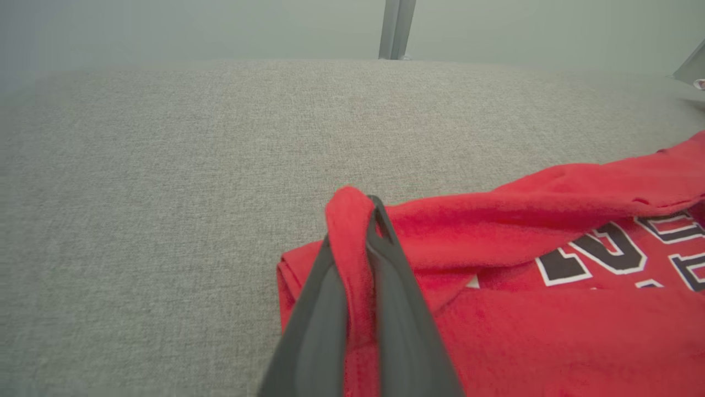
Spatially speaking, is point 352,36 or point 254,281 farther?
point 352,36

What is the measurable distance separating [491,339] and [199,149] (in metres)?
0.216

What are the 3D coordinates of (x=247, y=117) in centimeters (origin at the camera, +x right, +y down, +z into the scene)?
(-9.1, -5.9, 22.6)

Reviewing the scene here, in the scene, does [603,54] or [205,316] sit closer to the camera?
[205,316]

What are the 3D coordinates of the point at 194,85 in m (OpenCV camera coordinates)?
(-0.158, -0.099, 0.261)

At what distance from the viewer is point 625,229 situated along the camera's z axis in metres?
0.174

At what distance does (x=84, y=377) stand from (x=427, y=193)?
0.198 meters

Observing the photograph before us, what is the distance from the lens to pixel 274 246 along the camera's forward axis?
15.0cm

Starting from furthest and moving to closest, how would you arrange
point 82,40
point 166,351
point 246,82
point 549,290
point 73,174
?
point 82,40 > point 246,82 > point 73,174 > point 549,290 > point 166,351

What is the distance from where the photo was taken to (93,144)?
19.5 centimetres

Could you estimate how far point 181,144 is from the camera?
19.9cm

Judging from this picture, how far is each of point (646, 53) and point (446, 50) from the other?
25.15 inches

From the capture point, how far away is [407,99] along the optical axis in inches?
10.43

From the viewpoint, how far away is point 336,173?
0.188m

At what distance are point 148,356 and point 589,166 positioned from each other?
0.902ft

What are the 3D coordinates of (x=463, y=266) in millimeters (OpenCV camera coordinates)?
(56, 41, 137)

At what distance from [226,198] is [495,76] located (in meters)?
0.332

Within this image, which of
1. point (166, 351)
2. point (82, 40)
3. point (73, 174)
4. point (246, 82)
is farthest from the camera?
point (82, 40)

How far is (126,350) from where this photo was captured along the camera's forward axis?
0.370 feet

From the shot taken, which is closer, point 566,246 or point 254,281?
point 254,281

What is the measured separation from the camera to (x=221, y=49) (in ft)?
1.907

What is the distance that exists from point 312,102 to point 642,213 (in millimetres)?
256

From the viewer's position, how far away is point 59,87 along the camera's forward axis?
259 mm
